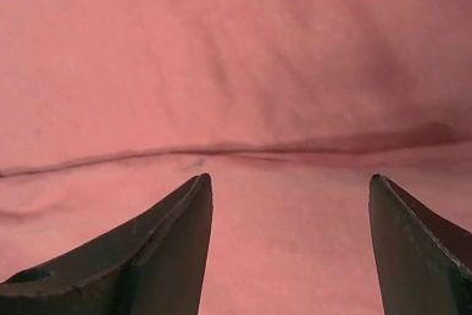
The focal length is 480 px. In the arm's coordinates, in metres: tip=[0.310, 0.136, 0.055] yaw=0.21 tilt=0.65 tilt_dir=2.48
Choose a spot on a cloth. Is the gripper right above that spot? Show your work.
Cloth: pixel (290, 14)
Where the gripper would land: (341, 135)
Error right in the picture ~ -0.020 m
Error up in the picture ~ 0.045 m
Picture right, in the arm's axes = (cos(yaw), sin(yaw)) = (cos(0.21), sin(0.21)) = (0.978, 0.208)
Picture up, in the arm's axes = (-sin(yaw), cos(yaw)) = (-0.208, 0.978)
Move = error right * picture right + error up * picture up = -0.020 * (0.978, 0.208) + 0.045 * (-0.208, 0.978) = (-0.029, 0.040) m
Goal = tip + move = (0.310, 0.136) + (-0.029, 0.040) = (0.281, 0.176) m
Distance to move = sqrt((-0.029)**2 + 0.040**2) = 0.049 m
Lined up (within 0.02 m)? 0.049 >= 0.02, so no
